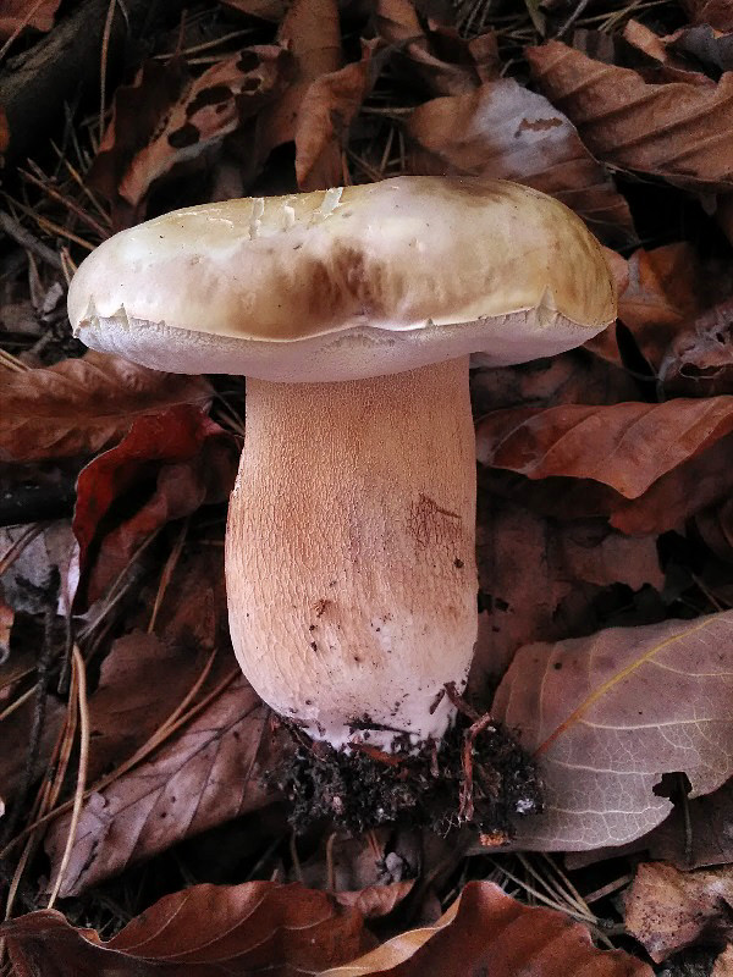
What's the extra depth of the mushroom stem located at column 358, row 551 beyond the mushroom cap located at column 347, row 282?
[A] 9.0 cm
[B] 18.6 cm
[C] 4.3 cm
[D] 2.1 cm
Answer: [C] 4.3 cm
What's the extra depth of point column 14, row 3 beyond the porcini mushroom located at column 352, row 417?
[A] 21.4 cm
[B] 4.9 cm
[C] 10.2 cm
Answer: [B] 4.9 cm
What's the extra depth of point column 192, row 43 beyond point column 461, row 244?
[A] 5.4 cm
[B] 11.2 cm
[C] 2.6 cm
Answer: [B] 11.2 cm
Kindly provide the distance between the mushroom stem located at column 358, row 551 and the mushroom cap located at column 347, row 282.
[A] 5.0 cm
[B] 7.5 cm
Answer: [B] 7.5 cm
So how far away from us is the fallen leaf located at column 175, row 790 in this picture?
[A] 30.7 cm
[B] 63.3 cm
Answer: [A] 30.7 cm
